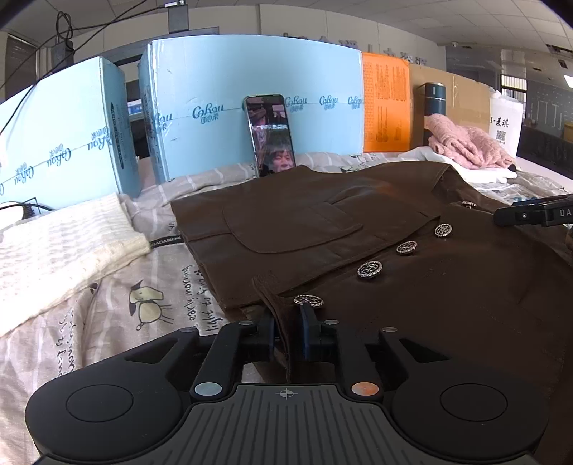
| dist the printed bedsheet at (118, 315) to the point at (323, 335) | 17.2 centimeters |
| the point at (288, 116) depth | 46.1 centimeters |
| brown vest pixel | (358, 229) |
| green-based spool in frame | no |
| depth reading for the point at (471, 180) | 43.3 centimeters |
